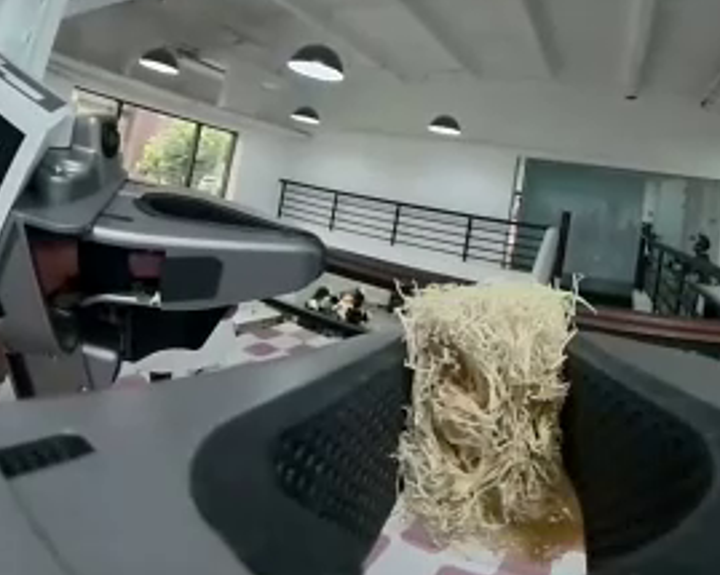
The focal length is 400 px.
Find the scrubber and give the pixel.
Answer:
(488,407)

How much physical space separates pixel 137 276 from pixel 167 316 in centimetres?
4.6

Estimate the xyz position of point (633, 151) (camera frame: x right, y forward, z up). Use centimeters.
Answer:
(407.4, 496.4, 188.0)

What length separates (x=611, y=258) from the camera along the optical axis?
6.058 metres

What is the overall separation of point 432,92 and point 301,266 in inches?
280.71

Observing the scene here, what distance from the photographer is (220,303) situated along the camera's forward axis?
186 millimetres

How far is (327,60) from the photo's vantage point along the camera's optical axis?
3.254m

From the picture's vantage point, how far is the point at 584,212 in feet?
19.635

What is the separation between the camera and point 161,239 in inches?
6.46

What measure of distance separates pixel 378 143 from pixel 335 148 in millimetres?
951

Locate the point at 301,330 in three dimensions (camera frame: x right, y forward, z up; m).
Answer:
(-0.179, 1.341, -0.131)

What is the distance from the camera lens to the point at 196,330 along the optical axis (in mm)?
231

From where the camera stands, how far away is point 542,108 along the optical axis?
5520mm

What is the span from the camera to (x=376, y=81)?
6929 mm
